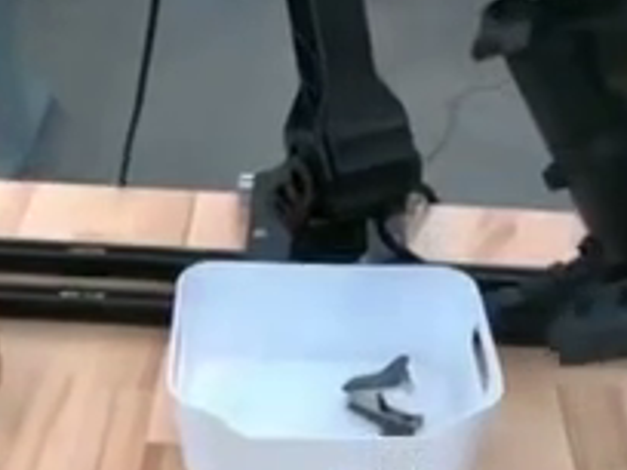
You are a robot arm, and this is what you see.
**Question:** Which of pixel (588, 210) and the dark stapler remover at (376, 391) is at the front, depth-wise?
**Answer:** Looks like pixel (588, 210).

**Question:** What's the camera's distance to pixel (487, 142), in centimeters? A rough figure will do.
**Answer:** I'd estimate 279 cm.

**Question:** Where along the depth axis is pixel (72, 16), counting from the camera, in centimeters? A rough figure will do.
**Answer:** I'd estimate 331 cm.

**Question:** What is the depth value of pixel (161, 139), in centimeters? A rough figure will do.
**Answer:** Roughly 269 cm from the viewpoint.

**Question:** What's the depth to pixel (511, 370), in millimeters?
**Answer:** It's 713 mm away.

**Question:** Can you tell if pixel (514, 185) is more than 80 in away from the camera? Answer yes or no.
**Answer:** Yes

